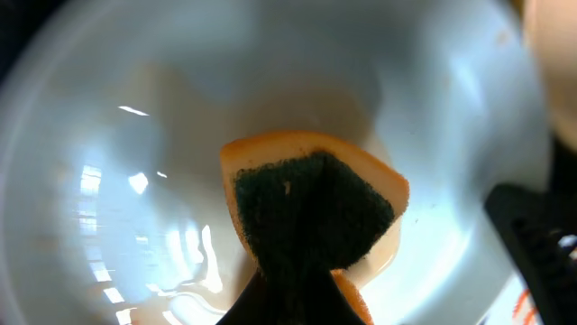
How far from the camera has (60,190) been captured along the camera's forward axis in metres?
0.095

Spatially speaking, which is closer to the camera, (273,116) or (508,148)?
(273,116)

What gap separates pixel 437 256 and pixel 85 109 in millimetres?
155

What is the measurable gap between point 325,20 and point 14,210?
0.118 m

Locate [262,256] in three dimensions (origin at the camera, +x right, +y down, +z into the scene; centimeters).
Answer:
(-0.7, 2.3, 7.3)

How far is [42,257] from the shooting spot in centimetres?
10.0

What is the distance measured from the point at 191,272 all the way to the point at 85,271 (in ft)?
0.120

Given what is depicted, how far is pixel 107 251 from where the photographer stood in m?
0.104

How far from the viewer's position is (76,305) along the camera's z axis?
10.7 centimetres

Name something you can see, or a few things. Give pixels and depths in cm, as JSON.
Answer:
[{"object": "orange sponge", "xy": [310, 212], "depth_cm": 7.9}]

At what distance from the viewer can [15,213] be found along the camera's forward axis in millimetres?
94

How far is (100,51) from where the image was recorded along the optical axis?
0.085m

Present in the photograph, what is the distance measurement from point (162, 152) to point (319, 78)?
5.9 centimetres

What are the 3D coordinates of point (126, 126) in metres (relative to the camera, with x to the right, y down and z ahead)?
(-0.053, -0.012, 0.093)

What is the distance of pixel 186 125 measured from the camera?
9.7 cm

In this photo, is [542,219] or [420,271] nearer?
[542,219]

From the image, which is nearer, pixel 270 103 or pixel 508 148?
pixel 270 103

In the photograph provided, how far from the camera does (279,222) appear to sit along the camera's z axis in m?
0.076
